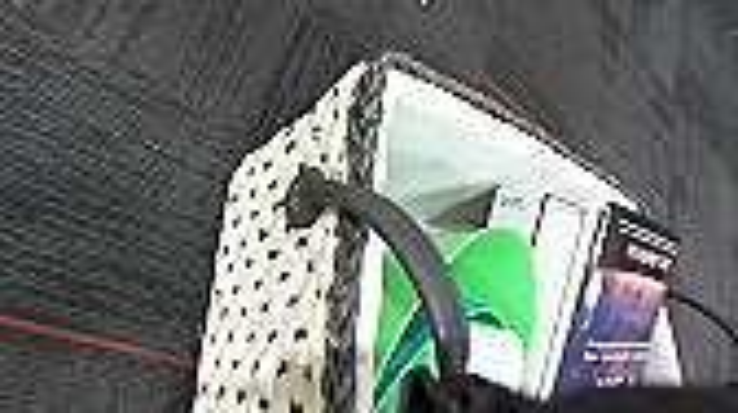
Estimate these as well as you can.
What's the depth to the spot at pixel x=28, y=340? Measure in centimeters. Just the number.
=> 25.5
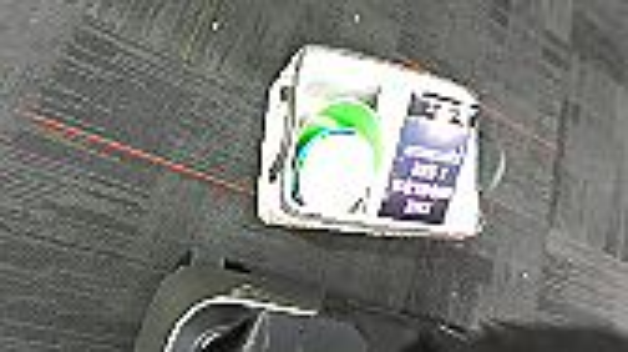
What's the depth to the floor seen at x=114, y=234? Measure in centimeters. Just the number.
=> 54.9
